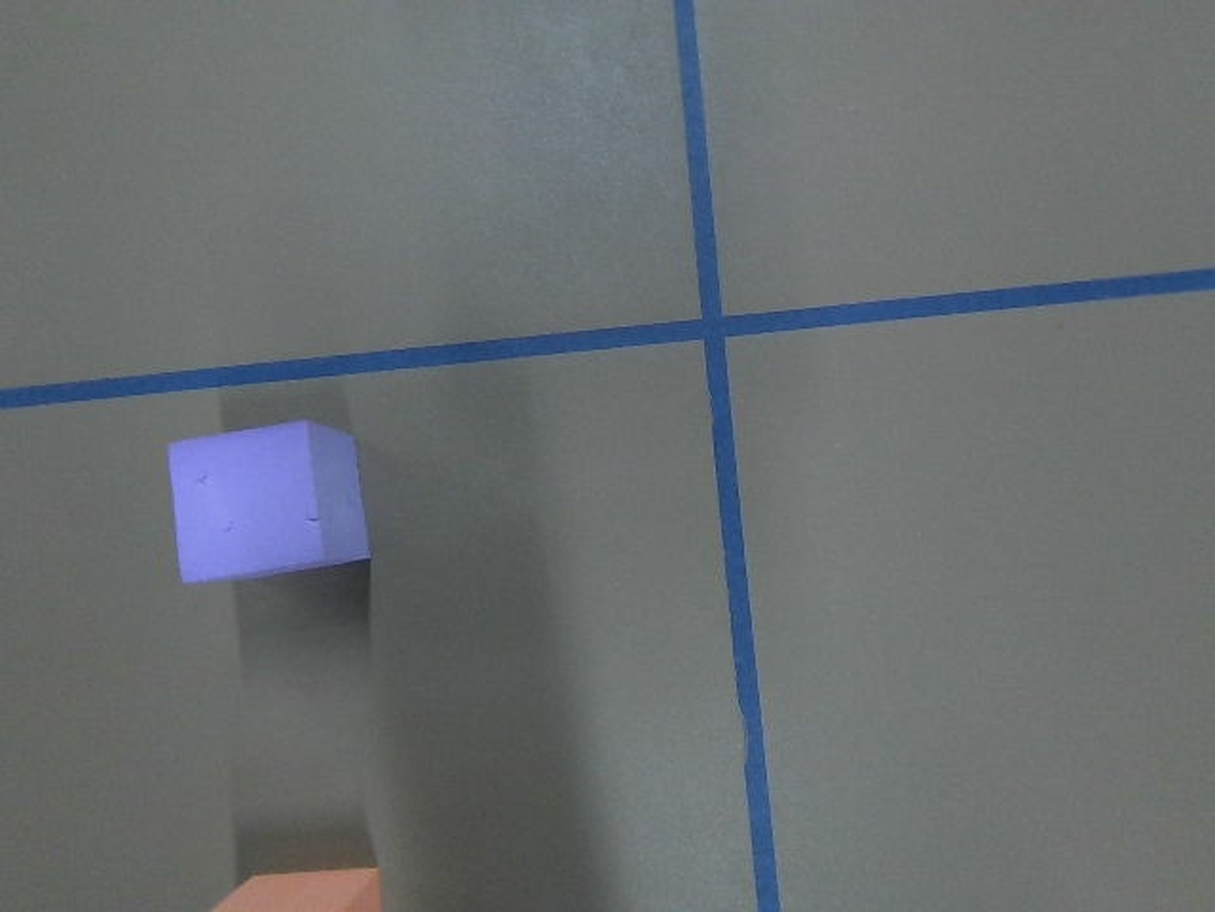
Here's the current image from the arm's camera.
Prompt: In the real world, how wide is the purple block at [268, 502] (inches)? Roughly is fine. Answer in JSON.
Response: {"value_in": 3}

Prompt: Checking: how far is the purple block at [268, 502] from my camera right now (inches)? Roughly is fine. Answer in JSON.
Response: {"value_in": 14}

